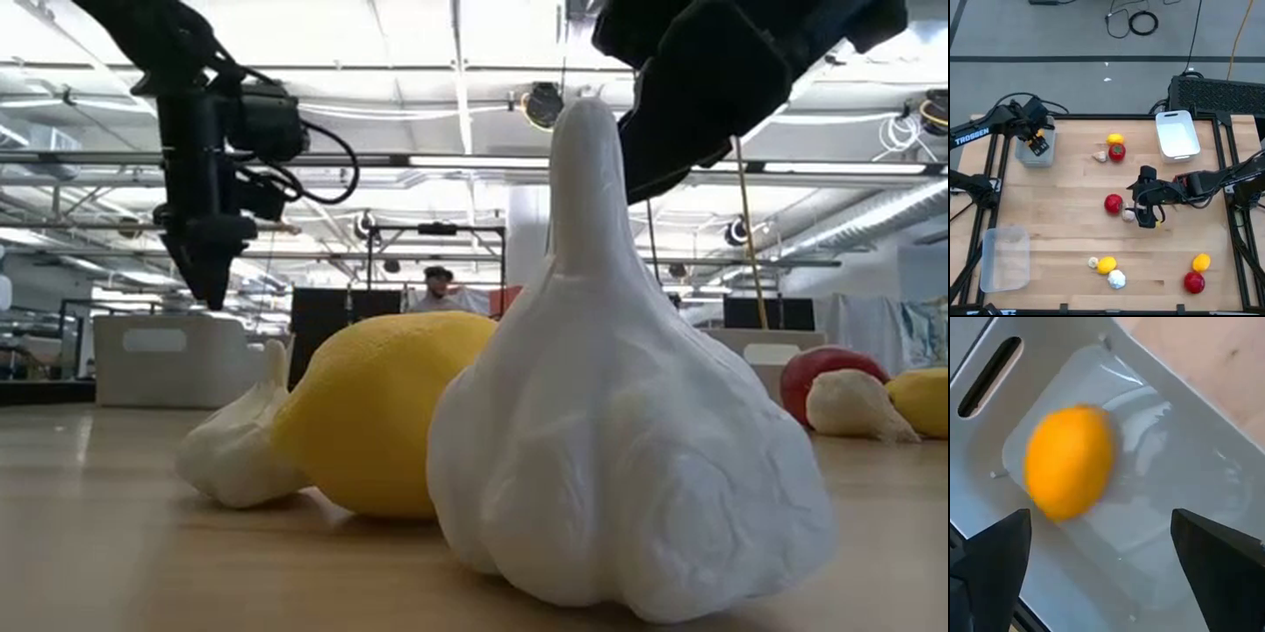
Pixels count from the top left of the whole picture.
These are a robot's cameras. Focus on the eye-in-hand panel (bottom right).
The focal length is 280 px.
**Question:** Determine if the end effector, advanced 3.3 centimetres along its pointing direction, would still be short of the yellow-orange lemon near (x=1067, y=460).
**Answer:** yep

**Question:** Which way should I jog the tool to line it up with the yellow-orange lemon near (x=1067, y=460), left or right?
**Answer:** left

